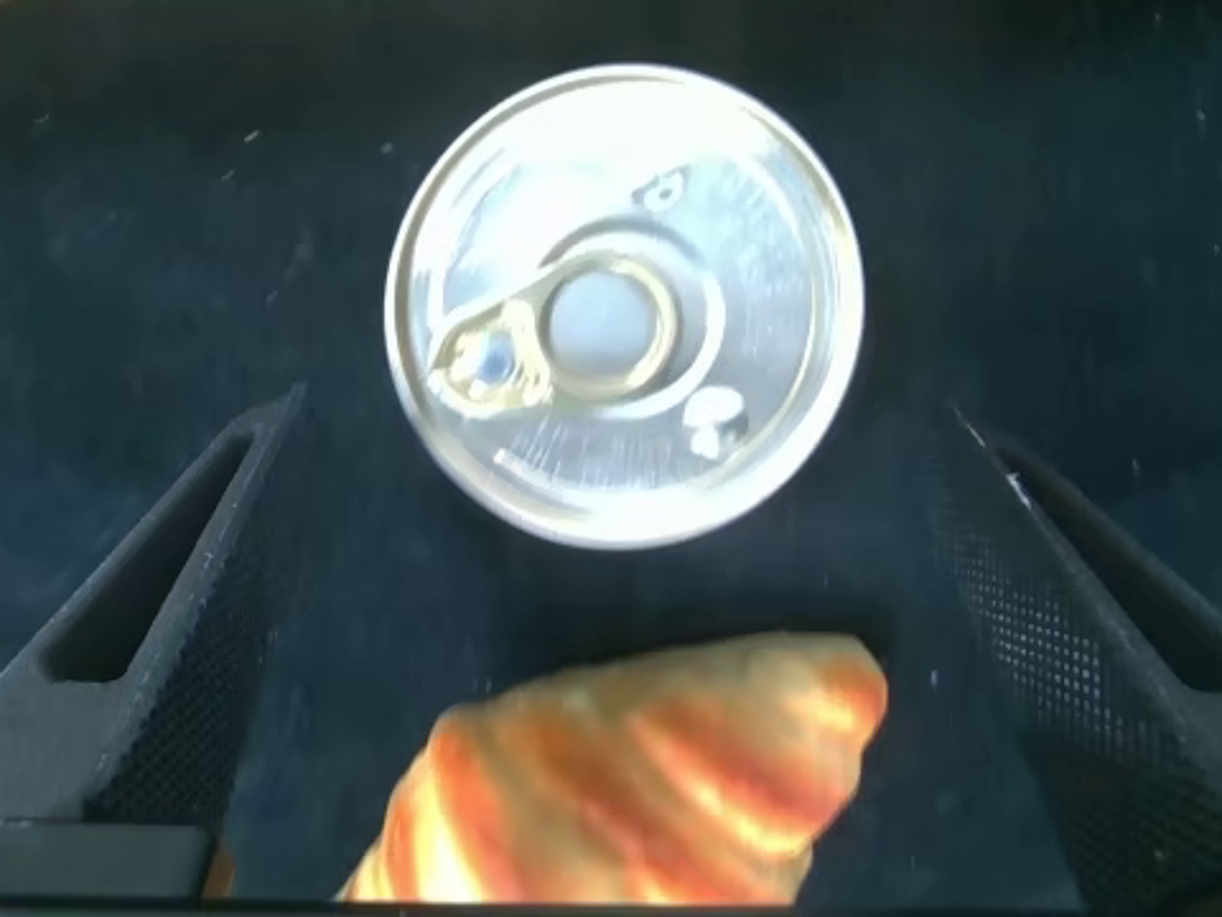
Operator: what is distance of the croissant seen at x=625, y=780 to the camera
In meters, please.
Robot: 0.146m
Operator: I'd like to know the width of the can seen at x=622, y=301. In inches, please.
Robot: 2.6in
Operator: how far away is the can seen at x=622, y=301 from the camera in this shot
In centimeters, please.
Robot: 11.7cm
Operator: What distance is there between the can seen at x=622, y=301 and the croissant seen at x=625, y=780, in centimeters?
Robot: 8.4cm
